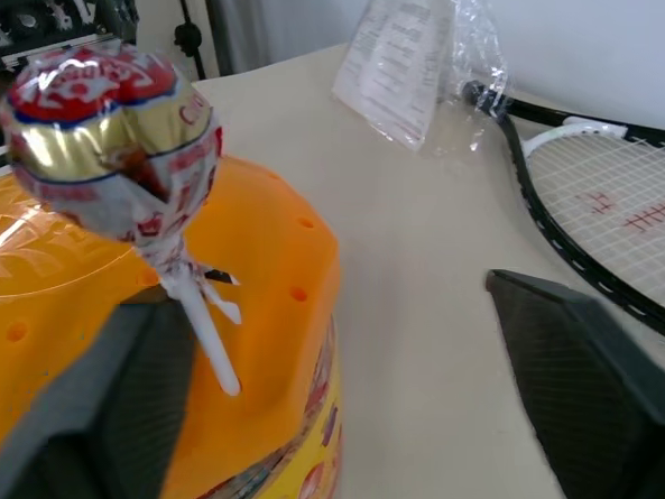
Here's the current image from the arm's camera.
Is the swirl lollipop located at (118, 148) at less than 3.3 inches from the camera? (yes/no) yes
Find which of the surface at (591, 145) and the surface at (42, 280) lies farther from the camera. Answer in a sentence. The surface at (591, 145), it's more distant.
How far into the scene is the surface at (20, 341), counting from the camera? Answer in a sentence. I'd estimate 4.3 inches.
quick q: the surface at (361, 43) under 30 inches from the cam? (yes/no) yes
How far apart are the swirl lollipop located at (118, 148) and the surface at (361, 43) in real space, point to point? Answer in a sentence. I get 21.0 inches.
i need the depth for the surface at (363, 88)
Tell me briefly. Looks like 20.8 inches.
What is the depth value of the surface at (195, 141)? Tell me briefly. Roughly 2.9 inches.
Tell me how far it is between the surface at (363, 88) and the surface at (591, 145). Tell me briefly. Around 10.0 inches.
